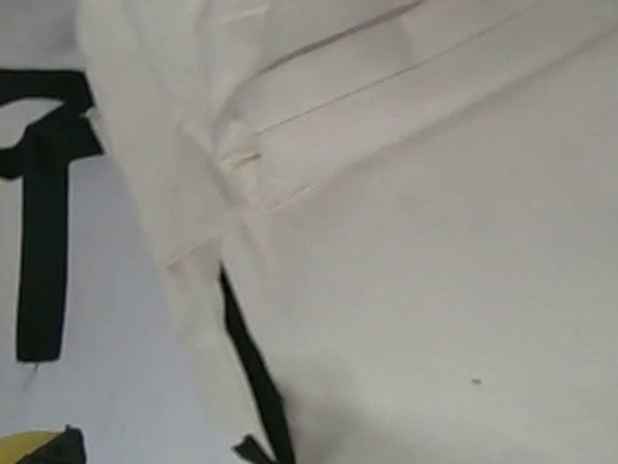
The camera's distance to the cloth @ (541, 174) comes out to nine inches.
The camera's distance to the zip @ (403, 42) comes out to ten inches.
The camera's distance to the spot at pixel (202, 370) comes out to fourteen inches.
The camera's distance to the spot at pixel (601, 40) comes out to nine inches.
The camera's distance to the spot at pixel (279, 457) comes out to twelve inches.
